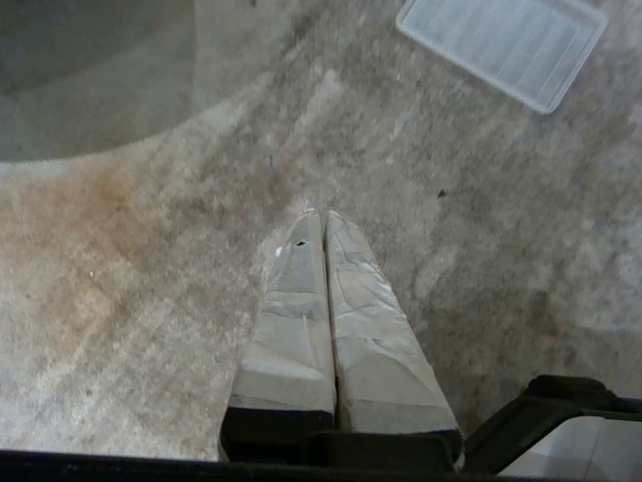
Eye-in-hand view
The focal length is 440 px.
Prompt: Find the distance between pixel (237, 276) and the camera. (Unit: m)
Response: About 0.600 meters

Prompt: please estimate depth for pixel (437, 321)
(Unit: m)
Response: About 0.610 meters

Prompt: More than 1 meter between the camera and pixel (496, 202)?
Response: No

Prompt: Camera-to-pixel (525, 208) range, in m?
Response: About 0.642 meters

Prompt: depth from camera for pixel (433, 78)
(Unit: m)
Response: About 0.662 meters

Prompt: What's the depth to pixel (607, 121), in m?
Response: About 0.670 meters

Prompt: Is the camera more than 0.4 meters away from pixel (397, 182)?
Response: Yes

